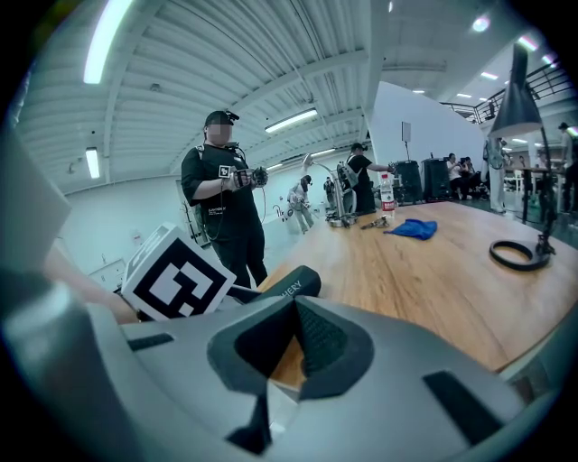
Query: What is the distance between the camera and the point at (387, 143)?
1: 3.64 meters
2: 1.65 meters
3: 2.45 meters
Result: 3: 2.45 meters
Query: depth from camera for the point at (277, 240)
1: 2.04 meters
2: 3.26 meters
Result: 2: 3.26 meters
Query: the camera and the point at (258, 262) less than 3 meters apart?
1: No
2: Yes
Result: 2: Yes
Query: How far is the point at (208, 176) from me, looking through this camera?
1: 3.30 meters
2: 0.78 meters
3: 1.60 meters
Result: 2: 0.78 meters
Query: I need to know which is nearer the camera, the point at (169, 196) or the point at (201, 178).
1: the point at (169, 196)
2: the point at (201, 178)
Result: 2: the point at (201, 178)
Query: Find the depth of the point at (192, 174).
1: 0.46 meters
2: 0.70 meters
3: 1.07 meters
Result: 2: 0.70 meters
